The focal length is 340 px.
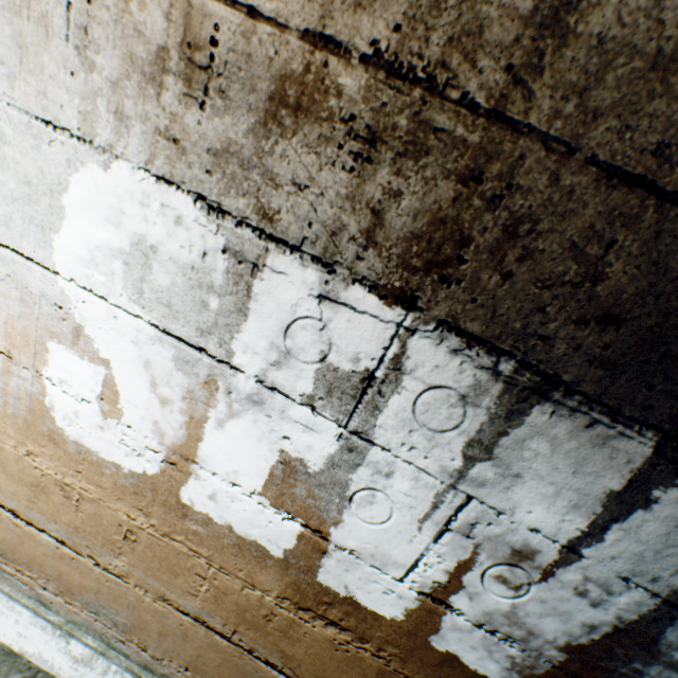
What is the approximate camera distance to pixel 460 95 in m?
0.55

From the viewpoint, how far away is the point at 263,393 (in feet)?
2.73

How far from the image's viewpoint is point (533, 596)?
2.72 feet

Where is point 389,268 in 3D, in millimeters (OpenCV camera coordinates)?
(100, -141, 677)

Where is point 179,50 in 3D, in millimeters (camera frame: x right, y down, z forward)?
(-300, -543, 637)

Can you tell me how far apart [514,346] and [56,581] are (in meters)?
1.80

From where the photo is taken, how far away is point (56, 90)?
2.38 feet

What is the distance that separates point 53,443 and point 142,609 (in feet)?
2.28

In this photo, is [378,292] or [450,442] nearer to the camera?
[378,292]

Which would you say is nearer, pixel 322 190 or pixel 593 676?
pixel 322 190

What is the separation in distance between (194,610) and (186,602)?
0.13 ft

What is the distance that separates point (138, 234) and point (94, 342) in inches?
13.3

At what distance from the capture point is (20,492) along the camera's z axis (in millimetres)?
1181

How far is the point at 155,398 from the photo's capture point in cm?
92

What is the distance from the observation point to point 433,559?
86 centimetres

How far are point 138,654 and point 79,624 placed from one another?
27cm

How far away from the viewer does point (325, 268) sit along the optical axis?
27.8 inches

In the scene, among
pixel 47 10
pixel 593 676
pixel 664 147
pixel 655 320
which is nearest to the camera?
pixel 664 147

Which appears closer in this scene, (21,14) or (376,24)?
(376,24)

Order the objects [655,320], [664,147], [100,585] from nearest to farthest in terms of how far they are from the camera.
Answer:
[664,147], [655,320], [100,585]

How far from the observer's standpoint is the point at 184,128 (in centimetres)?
68

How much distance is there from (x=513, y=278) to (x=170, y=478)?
3.40 feet

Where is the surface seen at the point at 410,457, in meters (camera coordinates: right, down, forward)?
(0.17, 0.28, 0.79)
